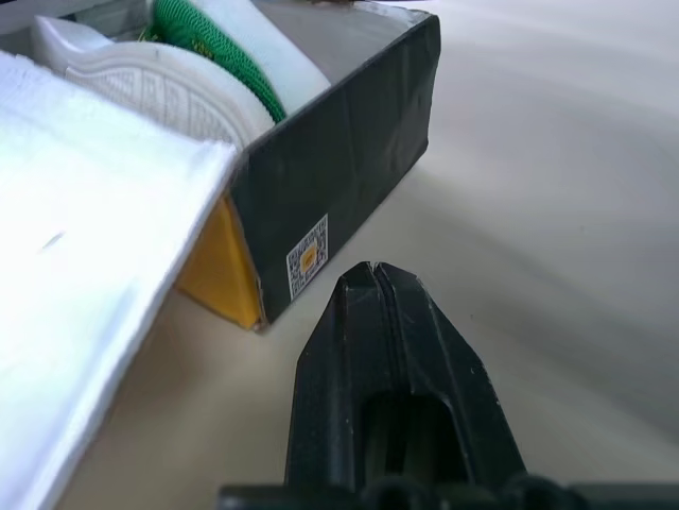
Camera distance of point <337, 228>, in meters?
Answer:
0.131
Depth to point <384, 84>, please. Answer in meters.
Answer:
0.125
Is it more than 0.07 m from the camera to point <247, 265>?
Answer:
Yes
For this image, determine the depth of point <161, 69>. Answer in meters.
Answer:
0.110
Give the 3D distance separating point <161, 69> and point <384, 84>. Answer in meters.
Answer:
0.063
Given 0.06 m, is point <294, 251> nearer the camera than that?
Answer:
No
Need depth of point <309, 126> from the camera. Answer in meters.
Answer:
0.102
